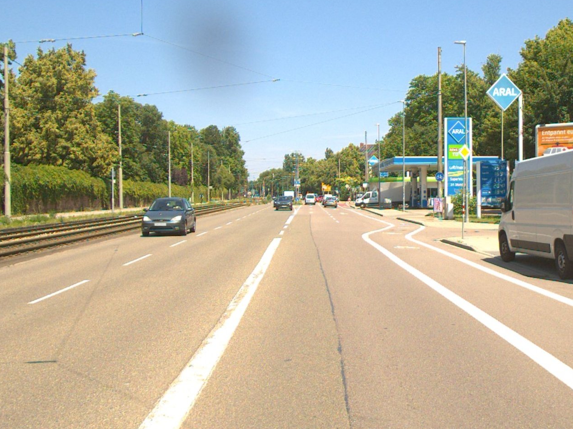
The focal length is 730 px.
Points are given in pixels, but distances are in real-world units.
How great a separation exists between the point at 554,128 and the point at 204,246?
2595 centimetres

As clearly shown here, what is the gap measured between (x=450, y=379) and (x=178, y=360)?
2.47 meters

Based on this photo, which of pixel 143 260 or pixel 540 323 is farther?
pixel 143 260

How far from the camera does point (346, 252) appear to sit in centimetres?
1935

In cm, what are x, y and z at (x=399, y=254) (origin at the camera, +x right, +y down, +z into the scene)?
(292, 100, 1894)

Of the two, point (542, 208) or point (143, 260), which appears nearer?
point (542, 208)

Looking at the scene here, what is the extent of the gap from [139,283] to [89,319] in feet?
12.7

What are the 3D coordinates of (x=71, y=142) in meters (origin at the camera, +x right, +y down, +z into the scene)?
(-20.39, -6.60, 71.67)

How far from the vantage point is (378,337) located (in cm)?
793

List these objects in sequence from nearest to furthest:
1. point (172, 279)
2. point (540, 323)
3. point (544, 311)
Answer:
point (540, 323) < point (544, 311) < point (172, 279)

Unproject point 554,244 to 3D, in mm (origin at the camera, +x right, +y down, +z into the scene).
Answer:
(5520, 587, 14762)

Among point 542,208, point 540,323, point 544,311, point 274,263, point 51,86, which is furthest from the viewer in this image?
point 51,86

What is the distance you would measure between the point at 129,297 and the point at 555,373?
7220mm

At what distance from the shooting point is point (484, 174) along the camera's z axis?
4399cm

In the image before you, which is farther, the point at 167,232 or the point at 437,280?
the point at 167,232

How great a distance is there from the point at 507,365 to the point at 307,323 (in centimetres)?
296

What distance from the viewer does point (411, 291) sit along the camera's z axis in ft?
38.5

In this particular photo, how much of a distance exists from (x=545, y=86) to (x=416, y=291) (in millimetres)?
34082

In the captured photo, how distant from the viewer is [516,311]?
31.7 ft

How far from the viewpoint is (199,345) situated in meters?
7.58

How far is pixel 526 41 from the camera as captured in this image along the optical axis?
219 ft

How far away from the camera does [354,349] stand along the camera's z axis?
7253 millimetres

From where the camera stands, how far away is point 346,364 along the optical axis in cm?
681
